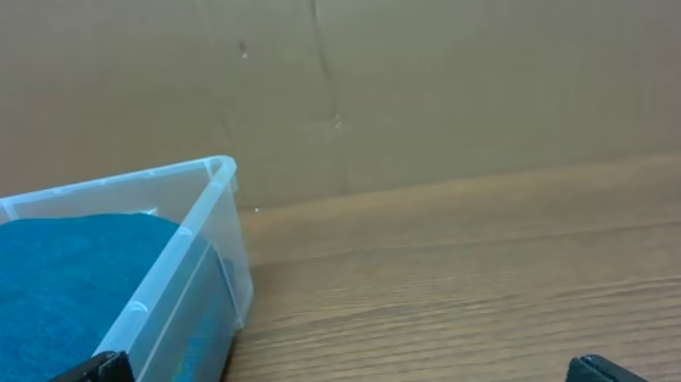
**Question:** Work out how far the container seen at (178, 309) is from the camera's viewpoint. [mm] Just the number.
**Answer:** 281

**Question:** At what distance from the camera does pixel (440, 89) appear? [mm] Just the number.
**Answer:** 597

**Question:** what's the real distance the brown cardboard wall seen at (467, 50) to the container seen at (178, 309)
[mm] Just the number.
**Answer:** 459

**Question:** What is the distance between the camera and pixel (513, 171)? [mm] Just the number.
**Answer:** 610

**Question:** How far is pixel (19, 335) located from pixel (130, 84)? [mm] Just the number.
**Answer:** 454

**Question:** Is the camera more than 950 millimetres away from the brown cardboard wall seen at (467, 50)?
**Answer:** no

**Question:** Depth reading at pixel (325, 65)? [mm] Just the number.
**Answer:** 601

